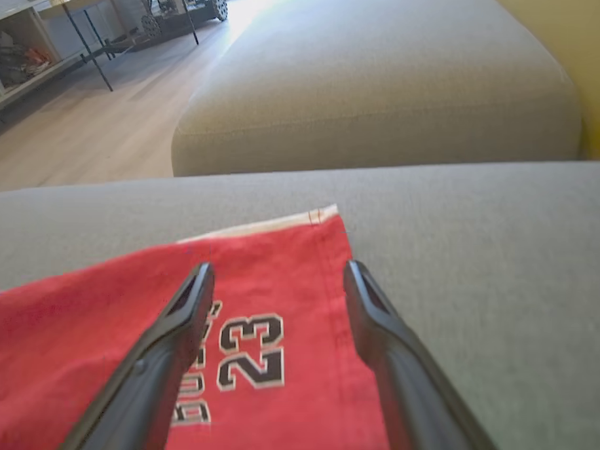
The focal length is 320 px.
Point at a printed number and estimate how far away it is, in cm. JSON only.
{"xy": [264, 376], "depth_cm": 13.2}
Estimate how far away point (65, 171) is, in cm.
132.3
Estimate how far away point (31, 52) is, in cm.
203.9
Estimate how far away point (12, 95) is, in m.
1.899
